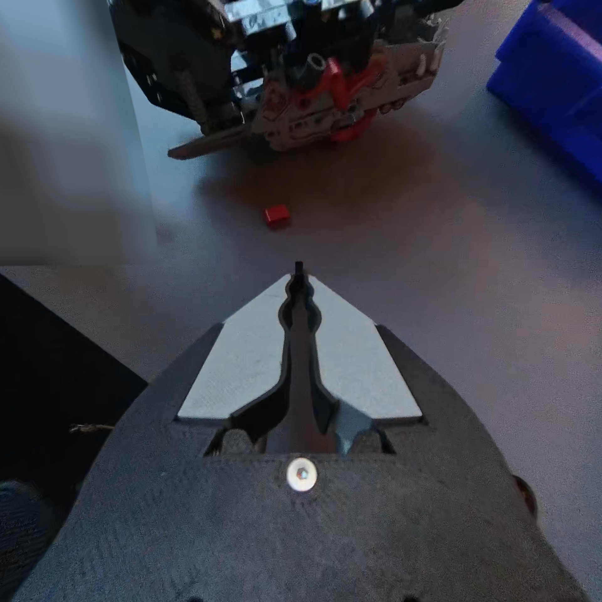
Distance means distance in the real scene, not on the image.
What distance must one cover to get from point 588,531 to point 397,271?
7.60 inches

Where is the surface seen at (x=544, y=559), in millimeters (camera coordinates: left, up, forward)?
(-41, -44, 43)

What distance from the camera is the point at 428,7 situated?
10.6cm

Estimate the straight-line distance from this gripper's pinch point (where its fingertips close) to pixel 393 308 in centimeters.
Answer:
6.3

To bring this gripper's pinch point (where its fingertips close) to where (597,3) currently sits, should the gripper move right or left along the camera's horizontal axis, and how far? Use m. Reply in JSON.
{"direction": "right", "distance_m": 0.266}

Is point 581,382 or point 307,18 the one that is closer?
point 307,18

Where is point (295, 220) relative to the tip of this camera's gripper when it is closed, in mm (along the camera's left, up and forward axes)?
(3, 38, 11)

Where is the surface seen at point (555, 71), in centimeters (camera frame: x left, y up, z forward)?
(-15.9, 14.4, 15.8)

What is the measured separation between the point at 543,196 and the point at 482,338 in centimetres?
12.3

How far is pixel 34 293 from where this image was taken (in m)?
0.138

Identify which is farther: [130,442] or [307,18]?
[307,18]

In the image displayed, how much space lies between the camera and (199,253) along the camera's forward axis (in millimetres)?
153

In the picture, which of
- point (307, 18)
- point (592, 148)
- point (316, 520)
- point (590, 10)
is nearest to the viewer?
point (316, 520)

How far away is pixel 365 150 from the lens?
178mm

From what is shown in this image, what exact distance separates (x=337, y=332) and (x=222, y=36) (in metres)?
0.125

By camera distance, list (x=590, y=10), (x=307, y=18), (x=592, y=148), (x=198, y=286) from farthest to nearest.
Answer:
(x=590, y=10), (x=592, y=148), (x=198, y=286), (x=307, y=18)

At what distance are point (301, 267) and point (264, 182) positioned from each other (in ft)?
0.207

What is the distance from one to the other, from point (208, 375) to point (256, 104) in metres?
0.136

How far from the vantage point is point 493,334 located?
0.166m

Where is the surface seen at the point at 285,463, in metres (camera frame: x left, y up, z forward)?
(0.003, -0.033, 0.051)

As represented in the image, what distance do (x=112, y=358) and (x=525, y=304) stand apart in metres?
0.337

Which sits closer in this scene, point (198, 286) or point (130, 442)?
point (130, 442)

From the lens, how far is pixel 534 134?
0.197 m

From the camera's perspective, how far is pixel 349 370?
0.077 m

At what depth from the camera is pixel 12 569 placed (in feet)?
0.495

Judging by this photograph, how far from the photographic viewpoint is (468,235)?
176mm

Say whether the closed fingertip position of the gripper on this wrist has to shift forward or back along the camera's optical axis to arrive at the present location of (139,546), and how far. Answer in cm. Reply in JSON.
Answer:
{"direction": "back", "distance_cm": 11.2}
